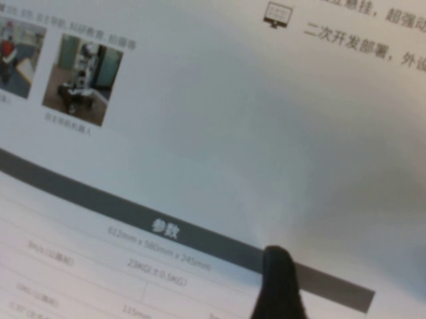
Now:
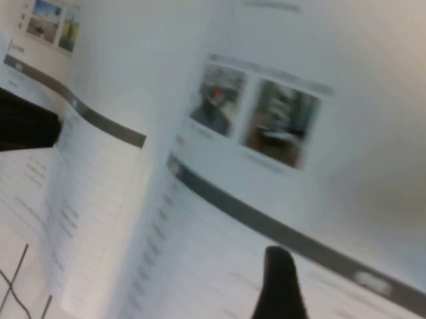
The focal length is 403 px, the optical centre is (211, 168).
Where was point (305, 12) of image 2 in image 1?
out of view
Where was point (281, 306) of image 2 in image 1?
on the gripper
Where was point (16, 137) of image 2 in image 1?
out of view
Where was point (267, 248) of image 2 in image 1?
on the gripper
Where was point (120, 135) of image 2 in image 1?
out of view
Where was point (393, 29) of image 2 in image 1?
out of view
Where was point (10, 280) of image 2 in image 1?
out of view
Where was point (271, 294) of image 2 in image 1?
on the gripper
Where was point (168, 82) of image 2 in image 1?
out of view
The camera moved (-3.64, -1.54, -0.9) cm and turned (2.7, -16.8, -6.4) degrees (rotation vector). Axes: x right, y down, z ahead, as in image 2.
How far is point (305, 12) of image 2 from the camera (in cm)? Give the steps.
Same point in image 1: out of view, so can't triangulate
Depth ≈ 16.2 cm
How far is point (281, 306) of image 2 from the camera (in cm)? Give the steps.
Same point in image 1: it moves with the camera, so can't triangulate
Depth ≈ 8.5 cm
